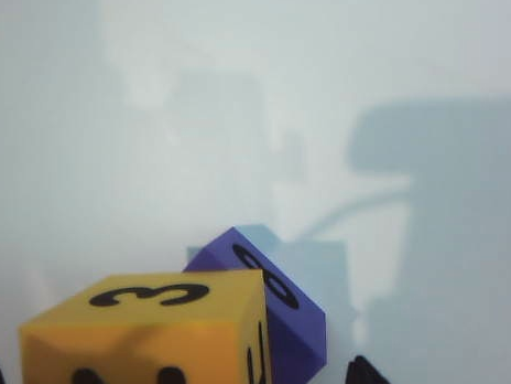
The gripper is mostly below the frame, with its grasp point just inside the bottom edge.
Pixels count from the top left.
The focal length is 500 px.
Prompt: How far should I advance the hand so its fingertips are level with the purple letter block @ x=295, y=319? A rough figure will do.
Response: 5 centimetres.

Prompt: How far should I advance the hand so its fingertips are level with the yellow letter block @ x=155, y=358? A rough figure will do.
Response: 1 centimetre.

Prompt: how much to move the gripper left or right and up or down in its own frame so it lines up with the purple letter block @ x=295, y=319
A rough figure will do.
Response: Shift 3 centimetres to the right and 4 centimetres down.

